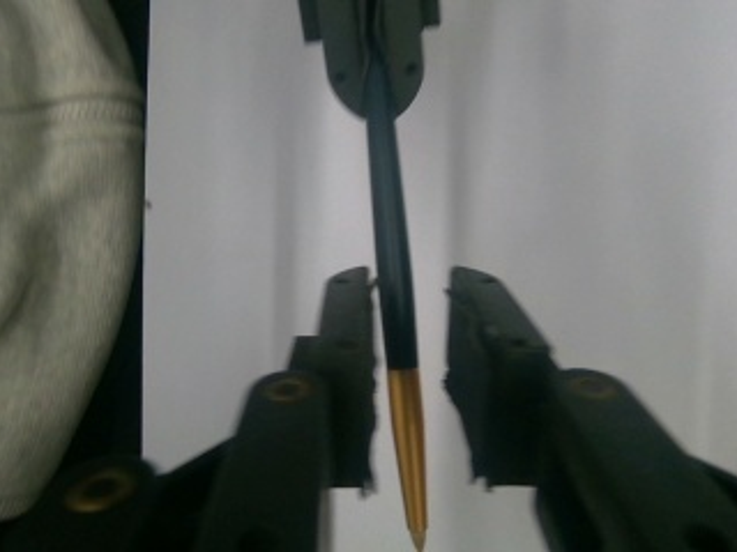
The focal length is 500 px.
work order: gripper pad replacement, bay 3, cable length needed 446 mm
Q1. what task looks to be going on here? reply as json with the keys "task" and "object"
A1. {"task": "passing an object between two grippers", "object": "pen"}

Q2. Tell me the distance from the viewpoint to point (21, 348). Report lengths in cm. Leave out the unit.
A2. 24.1

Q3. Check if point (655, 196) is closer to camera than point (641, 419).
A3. No

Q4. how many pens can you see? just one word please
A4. one

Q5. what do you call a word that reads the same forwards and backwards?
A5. it's called a palindrome.

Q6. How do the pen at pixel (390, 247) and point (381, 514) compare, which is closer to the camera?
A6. pen at pixel (390, 247)

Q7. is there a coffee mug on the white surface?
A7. no, there's no mug

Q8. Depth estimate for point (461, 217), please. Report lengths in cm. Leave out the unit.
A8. 19.7

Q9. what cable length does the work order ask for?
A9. 446 mm

